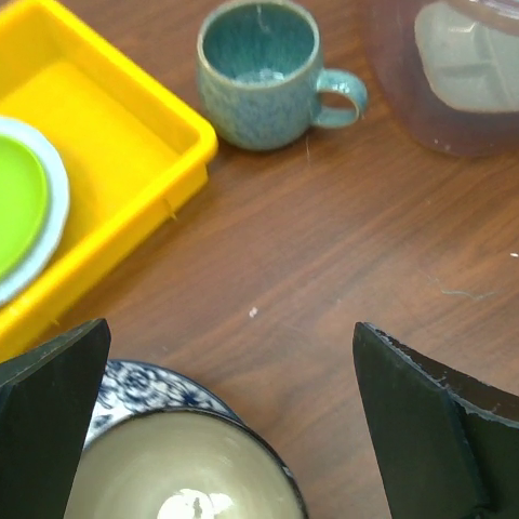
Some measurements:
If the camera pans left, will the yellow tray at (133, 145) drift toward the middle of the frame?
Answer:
yes
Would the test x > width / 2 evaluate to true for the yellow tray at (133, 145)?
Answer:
no
